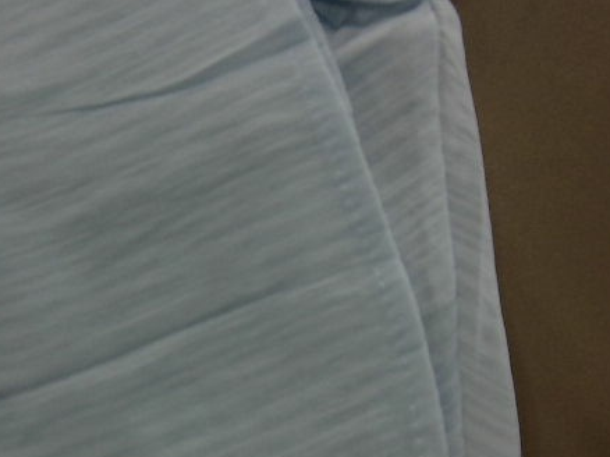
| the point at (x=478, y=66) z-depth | 164 mm |
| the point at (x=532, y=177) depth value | 161 mm |
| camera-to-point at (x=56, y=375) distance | 147 mm |
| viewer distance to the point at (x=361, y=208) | 156 mm |
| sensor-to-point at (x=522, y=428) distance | 152 mm |
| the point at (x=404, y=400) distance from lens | 150 mm |
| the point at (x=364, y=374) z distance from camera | 151 mm |
